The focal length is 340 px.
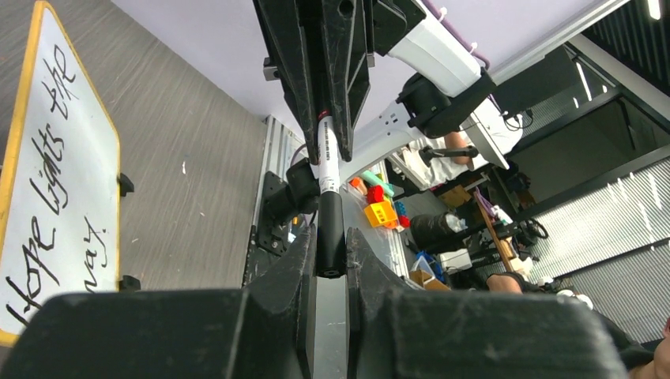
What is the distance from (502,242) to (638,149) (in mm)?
2656

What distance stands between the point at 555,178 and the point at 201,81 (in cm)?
496.7

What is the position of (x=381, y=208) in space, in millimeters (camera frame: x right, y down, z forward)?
(148, 52, 1087)

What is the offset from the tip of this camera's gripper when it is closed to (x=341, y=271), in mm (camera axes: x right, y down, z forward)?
(5, 12, -23)

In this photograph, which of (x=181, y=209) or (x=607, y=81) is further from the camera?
(x=607, y=81)

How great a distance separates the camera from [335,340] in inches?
25.90

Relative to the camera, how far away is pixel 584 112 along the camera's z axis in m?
4.64

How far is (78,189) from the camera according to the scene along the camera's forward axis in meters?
0.32

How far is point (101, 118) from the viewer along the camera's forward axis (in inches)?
16.35

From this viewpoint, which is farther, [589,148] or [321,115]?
[589,148]

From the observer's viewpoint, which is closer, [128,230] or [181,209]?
[128,230]

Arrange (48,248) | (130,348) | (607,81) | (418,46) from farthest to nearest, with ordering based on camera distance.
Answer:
1. (607,81)
2. (418,46)
3. (48,248)
4. (130,348)

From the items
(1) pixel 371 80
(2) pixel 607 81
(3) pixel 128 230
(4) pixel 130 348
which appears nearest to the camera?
(4) pixel 130 348

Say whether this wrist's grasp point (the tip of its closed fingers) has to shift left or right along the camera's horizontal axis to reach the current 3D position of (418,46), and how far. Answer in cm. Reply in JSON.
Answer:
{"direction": "right", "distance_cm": 9.4}

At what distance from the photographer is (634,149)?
13.459 feet

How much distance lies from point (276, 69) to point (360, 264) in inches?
7.26

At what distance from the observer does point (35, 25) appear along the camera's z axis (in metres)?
0.29

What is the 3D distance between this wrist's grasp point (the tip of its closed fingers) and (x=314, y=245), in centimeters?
3.0

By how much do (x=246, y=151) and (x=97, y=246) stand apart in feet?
1.41

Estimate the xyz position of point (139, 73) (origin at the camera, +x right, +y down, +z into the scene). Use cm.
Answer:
(-35.5, -21.6, 61.5)

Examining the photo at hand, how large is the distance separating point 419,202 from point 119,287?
166.66 inches

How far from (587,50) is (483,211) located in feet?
11.35

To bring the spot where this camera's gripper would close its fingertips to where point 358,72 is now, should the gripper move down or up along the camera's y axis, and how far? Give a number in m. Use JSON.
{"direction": "up", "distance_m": 0.096}

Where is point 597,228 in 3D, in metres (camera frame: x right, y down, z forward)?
(3.023, 0.424, 3.883)

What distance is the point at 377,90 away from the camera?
855 millimetres

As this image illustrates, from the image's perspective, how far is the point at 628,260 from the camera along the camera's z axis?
141.49 inches

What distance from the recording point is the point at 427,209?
446.0 centimetres
